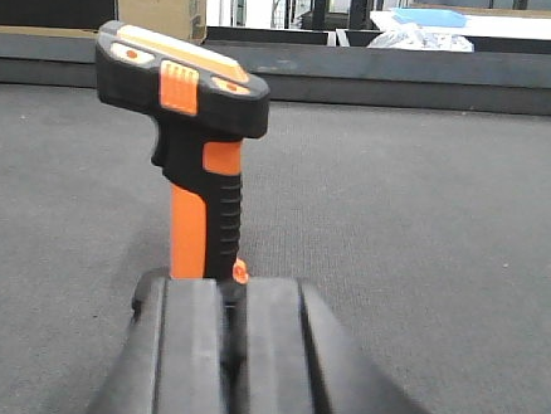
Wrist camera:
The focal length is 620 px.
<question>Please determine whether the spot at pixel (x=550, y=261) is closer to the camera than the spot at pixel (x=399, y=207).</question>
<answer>yes</answer>
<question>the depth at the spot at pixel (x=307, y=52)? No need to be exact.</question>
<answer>about 36 inches</answer>
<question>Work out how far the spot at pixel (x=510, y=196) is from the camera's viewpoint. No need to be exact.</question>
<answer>about 25 inches</answer>
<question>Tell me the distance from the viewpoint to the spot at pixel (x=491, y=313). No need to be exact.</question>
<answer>about 17 inches</answer>
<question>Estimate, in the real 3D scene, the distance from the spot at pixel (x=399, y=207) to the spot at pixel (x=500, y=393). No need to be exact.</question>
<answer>about 10 inches</answer>
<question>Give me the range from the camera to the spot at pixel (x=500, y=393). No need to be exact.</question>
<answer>about 14 inches</answer>
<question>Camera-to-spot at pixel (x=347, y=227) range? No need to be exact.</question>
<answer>about 22 inches</answer>
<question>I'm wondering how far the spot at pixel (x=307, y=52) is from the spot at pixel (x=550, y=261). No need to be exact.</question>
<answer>about 20 inches</answer>
